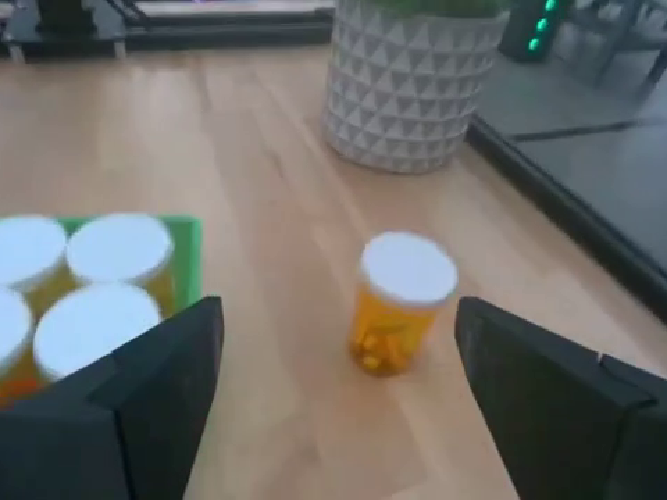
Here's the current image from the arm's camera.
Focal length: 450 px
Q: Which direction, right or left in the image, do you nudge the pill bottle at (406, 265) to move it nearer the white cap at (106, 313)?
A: Left
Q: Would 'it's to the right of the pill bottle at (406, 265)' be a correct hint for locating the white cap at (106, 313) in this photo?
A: No
